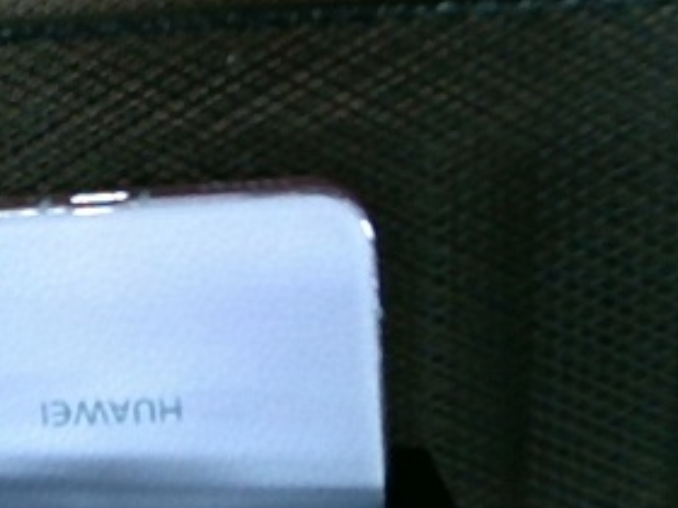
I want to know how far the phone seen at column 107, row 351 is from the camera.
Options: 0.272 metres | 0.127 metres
0.127 metres
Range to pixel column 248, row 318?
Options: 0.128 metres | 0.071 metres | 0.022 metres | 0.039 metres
0.128 metres
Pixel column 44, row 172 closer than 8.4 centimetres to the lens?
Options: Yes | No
No
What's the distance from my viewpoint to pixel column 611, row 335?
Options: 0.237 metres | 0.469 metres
0.237 metres
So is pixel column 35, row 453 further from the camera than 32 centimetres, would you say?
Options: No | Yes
No
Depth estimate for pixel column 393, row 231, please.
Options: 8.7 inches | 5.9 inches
8.7 inches
